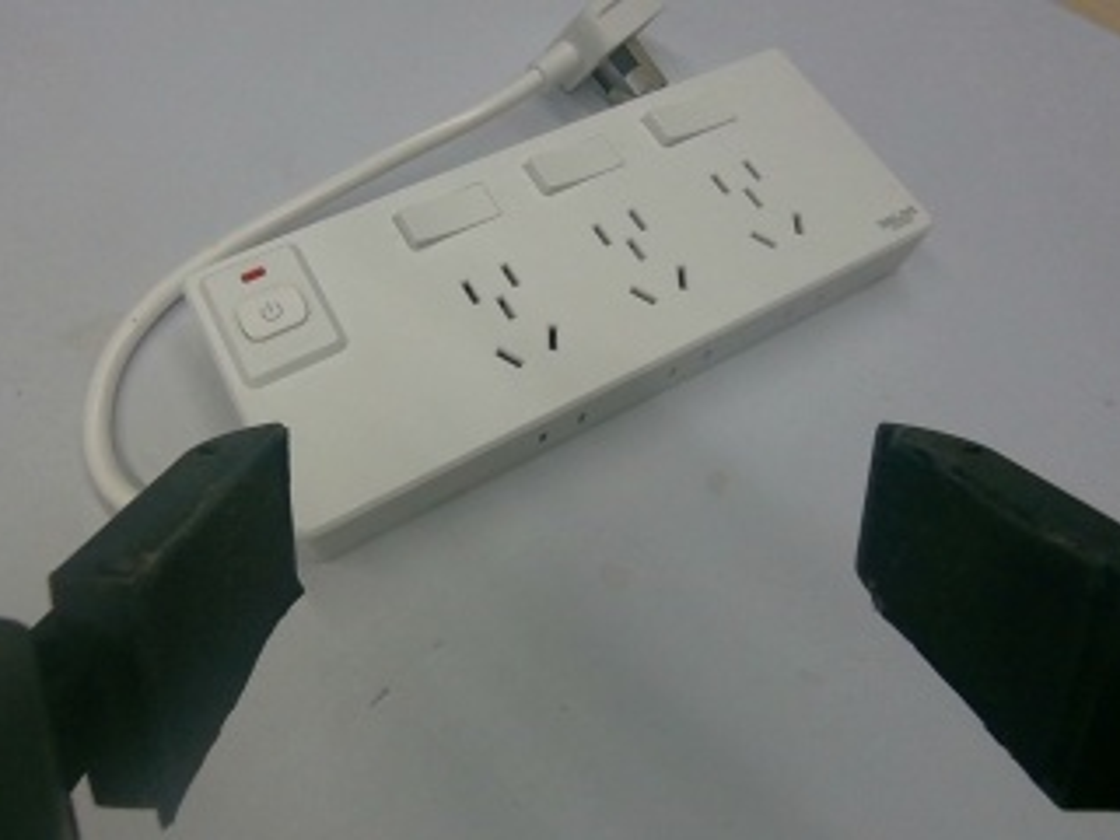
I need the actual distance from the plug located at (x=596, y=50) to the power strip located at (x=495, y=306), not the on-screen one. Measure in centimeters. Return JSON.
=> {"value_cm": 10.4}
18 cm: is the power strip located at (x=495, y=306) wider than that? Return JSON.
=> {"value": false}
how far away is the power strip located at (x=495, y=306) from the camera in this shot
Measure in centimeters. Return JSON.
=> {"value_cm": 21.4}
please estimate depth for the plug located at (x=596, y=50)
Measure in centimeters. Return JSON.
=> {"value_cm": 25.2}
